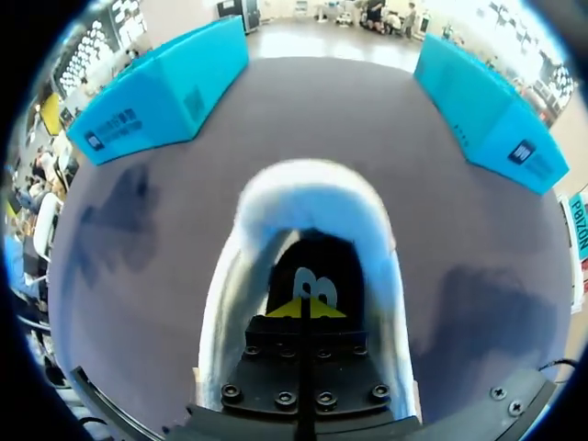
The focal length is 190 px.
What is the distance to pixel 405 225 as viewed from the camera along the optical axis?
0.172 metres

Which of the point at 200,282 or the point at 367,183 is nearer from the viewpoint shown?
the point at 200,282

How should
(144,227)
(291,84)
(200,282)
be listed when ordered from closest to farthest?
(200,282)
(144,227)
(291,84)

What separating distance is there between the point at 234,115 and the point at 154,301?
266 mm

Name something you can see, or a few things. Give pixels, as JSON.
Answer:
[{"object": "shoe", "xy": [309, 198]}]

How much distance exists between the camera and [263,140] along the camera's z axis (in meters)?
0.215

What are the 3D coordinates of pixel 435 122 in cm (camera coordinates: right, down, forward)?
(21.8, -17.6, 24.2)

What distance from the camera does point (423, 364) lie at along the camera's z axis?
12.0cm

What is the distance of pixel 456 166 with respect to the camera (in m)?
0.204

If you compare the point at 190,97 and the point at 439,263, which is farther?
the point at 190,97

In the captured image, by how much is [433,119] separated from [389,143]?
142 millimetres

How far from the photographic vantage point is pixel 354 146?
0.687ft

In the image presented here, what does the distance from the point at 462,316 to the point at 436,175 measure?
167mm

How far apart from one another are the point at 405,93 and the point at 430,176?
0.714 ft

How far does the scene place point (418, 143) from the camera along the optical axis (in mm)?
217

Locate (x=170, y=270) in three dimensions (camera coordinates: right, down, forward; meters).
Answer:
(-0.137, 0.045, 0.156)

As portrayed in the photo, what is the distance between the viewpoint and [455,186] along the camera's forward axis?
0.628 feet

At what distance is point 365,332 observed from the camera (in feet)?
0.220
